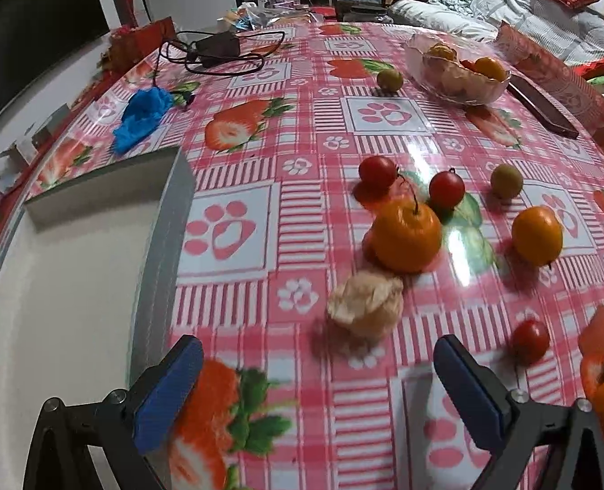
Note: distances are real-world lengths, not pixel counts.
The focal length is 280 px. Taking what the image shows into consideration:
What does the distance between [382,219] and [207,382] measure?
0.113m

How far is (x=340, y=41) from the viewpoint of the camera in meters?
0.363

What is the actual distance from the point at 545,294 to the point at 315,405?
0.145 meters

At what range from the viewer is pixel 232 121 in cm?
23.0

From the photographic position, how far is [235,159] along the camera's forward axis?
19.8cm

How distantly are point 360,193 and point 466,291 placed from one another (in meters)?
0.086

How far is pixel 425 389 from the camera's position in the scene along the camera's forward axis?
0.100m

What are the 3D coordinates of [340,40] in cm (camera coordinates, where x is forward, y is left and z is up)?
(36.5, -5.7, 34.4)

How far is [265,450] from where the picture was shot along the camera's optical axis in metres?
0.093

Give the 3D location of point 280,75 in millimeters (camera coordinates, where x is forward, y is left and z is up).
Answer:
(282, 28, 201)

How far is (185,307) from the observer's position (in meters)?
0.135

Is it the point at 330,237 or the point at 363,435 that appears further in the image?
the point at 330,237

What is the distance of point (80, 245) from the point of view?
6.60 inches

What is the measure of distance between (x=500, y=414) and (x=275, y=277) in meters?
0.116

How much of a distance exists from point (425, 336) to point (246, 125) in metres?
0.213

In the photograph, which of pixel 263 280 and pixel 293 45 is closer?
pixel 263 280

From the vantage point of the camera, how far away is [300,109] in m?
0.228

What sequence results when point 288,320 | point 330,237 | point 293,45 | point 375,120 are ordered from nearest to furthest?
point 288,320 < point 330,237 < point 375,120 < point 293,45

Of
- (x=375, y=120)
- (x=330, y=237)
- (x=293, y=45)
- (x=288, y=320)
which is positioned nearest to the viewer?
(x=288, y=320)

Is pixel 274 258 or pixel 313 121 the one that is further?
pixel 313 121

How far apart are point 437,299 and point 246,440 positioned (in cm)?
11.3

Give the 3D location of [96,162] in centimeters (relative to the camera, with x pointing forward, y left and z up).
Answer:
(24.1, 23.7, 9.8)

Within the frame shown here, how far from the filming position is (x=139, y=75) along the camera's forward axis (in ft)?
1.172
